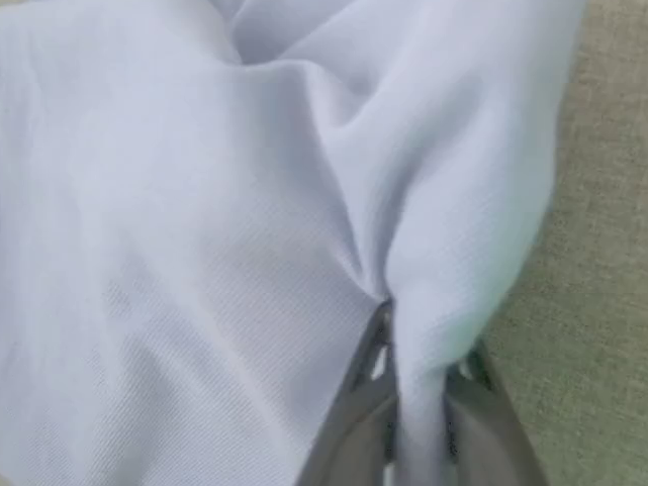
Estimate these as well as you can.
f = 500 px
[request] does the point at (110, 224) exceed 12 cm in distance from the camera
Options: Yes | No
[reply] Yes
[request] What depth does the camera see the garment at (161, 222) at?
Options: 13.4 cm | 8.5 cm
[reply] 13.4 cm
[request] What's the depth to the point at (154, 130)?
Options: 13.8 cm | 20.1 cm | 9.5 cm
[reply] 13.8 cm
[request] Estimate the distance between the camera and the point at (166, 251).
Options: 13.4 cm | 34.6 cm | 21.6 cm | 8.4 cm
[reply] 13.4 cm
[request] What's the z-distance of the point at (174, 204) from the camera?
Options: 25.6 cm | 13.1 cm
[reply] 13.1 cm
